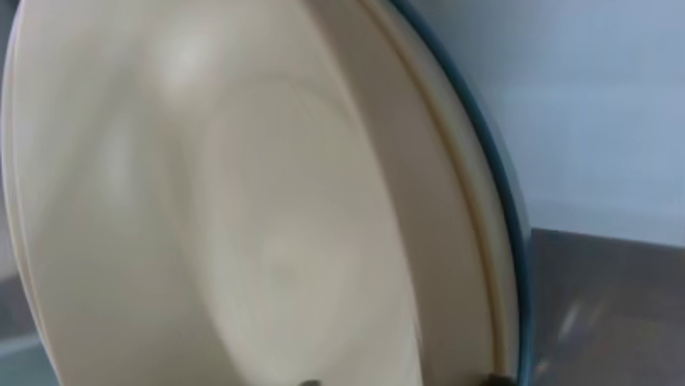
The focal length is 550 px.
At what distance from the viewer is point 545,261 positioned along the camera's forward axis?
0.535 ft

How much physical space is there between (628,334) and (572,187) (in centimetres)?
4.6

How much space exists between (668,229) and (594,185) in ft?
0.07

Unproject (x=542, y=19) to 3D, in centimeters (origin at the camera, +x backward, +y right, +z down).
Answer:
(-15.3, 5.7, -4.9)

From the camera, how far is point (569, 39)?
0.15 metres

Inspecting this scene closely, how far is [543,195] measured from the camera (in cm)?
16.0

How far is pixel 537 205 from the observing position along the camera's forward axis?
6.37 inches

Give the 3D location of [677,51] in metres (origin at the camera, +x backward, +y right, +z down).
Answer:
(-0.135, 0.086, -0.036)

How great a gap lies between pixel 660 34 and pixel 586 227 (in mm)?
56

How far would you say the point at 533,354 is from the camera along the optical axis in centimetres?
17.0

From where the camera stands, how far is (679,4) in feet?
0.44

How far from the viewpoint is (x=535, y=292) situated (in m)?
0.17

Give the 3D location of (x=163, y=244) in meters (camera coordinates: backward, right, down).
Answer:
(-0.217, -0.068, 0.020)

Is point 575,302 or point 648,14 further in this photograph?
point 575,302

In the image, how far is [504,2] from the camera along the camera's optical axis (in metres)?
0.16

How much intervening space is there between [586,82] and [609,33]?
14mm

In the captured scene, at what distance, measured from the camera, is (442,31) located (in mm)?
170

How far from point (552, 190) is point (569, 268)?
0.079 ft

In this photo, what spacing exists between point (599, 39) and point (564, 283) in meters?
0.07
